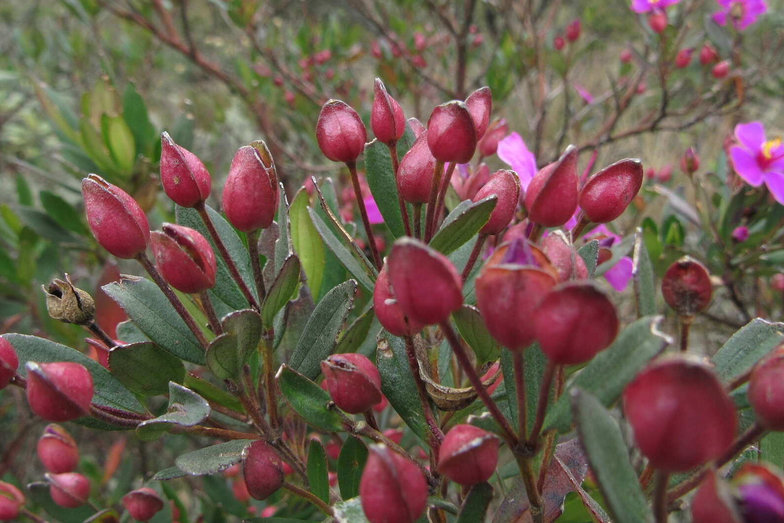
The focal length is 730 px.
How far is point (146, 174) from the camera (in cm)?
23.6
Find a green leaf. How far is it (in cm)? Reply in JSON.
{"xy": [612, 468], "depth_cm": 8.2}
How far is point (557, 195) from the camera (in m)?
0.108
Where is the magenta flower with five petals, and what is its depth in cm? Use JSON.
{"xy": [767, 162], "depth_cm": 23.6}
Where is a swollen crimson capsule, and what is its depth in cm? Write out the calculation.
Location: (679, 413)
Endpoints: (649, 366), (710, 461)
Size in the image = √((710 - 649)² + (461 - 366)²) = 113 px
Actual size ≈ 1.1 cm
Depth = focal length · actual size / size in the image = 730 · 1.1 / 113 = 7.1 cm
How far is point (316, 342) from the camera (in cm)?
12.5
